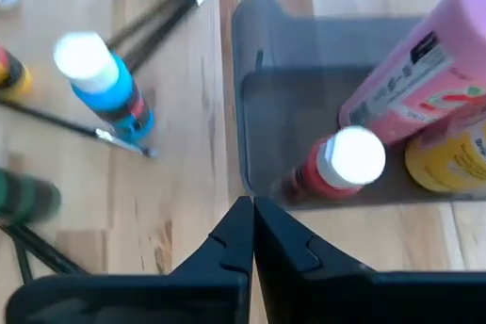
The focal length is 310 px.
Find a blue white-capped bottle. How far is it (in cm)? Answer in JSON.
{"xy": [94, 69], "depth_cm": 15.7}
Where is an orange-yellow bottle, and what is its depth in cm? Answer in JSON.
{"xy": [464, 153], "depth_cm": 18.4}
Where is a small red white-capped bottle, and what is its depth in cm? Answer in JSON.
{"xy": [344, 165], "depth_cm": 13.9}
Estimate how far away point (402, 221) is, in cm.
23.7
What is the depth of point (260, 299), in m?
0.222
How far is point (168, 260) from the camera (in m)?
0.227
